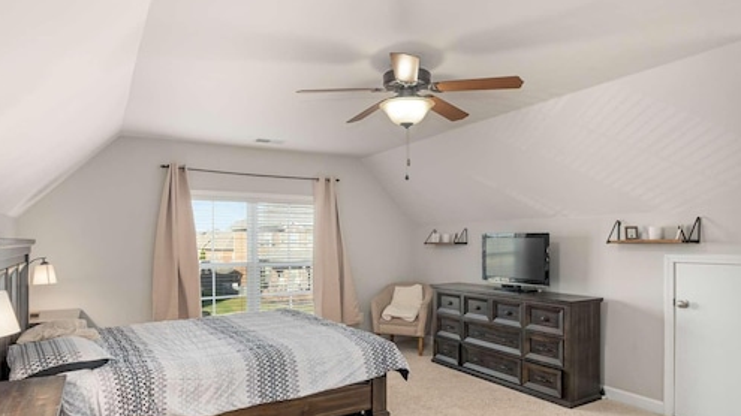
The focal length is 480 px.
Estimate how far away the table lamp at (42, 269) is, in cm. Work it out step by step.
Edges: (42, 257), (42, 285)
True size: about 24.9 cm
Size in the image = 285 - 257 = 28 px
Depth = focal length * true size / size in the image = 480 * 24.9 / 28 = 426.9 cm
